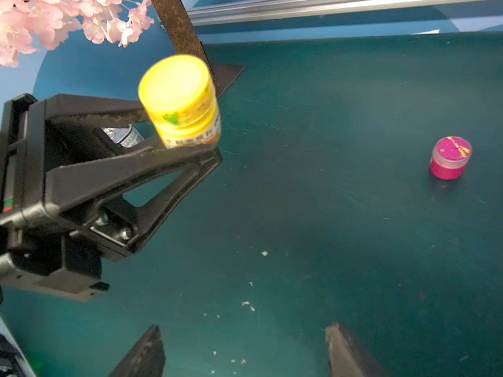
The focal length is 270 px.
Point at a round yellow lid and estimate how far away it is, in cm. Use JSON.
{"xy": [173, 84], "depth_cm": 12.1}
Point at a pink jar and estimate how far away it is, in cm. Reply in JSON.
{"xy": [450, 158], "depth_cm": 30.4}
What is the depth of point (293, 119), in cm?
48.4
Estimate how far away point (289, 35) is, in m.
0.63
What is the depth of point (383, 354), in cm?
25.2
